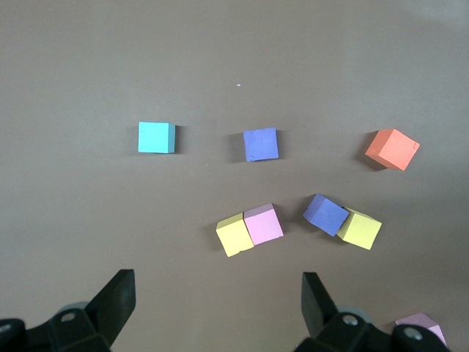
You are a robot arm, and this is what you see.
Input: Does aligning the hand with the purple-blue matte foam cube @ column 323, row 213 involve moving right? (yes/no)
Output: Yes.
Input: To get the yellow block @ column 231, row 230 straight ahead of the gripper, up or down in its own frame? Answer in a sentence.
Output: In the end effector's frame, the vertical direction toward the yellow block @ column 231, row 230 is down.
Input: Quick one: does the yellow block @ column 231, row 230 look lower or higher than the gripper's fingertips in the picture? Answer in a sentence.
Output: The yellow block @ column 231, row 230 is higher in the picture.
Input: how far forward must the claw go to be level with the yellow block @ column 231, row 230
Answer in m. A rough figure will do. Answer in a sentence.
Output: Along where the gripper points, the separation between its tips and the yellow block @ column 231, row 230 is 0.40 metres.
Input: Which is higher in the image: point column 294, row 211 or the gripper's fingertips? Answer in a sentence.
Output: Point column 294, row 211 is higher in the image.
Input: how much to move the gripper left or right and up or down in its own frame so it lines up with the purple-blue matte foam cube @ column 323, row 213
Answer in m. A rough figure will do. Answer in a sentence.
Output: The sideways and vertical offset from the gripper's axis to the purple-blue matte foam cube @ column 323, row 213 is 0.18 metres to the right and 0.04 metres down.
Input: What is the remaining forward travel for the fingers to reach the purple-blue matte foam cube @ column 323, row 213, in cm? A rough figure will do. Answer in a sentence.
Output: The remaining forward travel before the fingers are even with the purple-blue matte foam cube @ column 323, row 213 is 40 centimetres.
